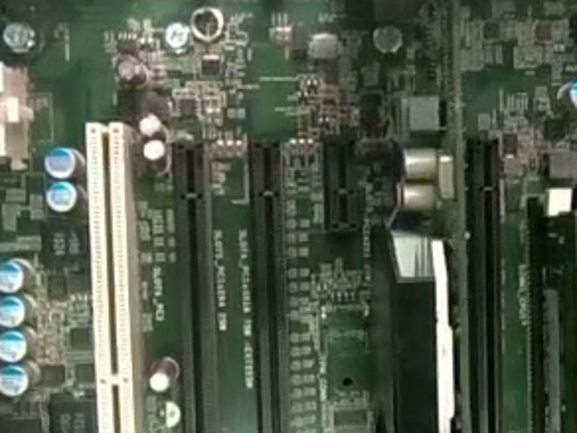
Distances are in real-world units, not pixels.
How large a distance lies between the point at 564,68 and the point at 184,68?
11.0cm

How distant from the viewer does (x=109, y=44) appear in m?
0.223

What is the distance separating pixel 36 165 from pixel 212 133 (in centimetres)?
4.7

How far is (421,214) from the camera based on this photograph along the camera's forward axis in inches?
6.64

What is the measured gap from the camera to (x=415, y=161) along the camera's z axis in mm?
164

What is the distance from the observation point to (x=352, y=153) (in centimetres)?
22.2

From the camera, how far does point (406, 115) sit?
169 millimetres

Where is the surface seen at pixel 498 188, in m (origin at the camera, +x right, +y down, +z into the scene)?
(0.061, -0.008, 0.219)

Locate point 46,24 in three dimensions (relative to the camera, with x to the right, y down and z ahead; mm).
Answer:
(-64, -52, 223)

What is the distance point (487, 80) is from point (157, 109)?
94 millimetres

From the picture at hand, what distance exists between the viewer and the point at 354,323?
22.4 centimetres

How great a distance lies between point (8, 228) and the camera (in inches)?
8.77

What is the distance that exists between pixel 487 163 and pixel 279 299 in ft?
0.232

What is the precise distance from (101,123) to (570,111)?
13.2 centimetres

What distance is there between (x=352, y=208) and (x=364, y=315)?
31 mm

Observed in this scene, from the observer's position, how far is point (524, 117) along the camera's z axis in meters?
0.223

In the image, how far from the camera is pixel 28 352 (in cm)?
22.2

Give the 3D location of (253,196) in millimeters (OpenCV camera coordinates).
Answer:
(-9, -5, 223)
